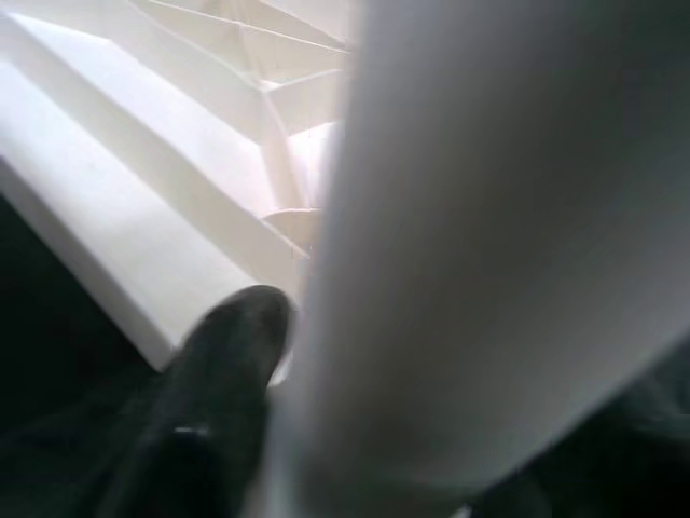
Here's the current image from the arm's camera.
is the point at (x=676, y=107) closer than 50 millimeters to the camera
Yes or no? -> No
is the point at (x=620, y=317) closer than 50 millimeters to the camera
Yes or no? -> No
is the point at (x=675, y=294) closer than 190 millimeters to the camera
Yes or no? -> Yes
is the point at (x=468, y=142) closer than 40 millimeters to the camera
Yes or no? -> No
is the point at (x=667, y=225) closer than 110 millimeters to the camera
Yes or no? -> Yes
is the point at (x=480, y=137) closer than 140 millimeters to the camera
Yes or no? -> Yes
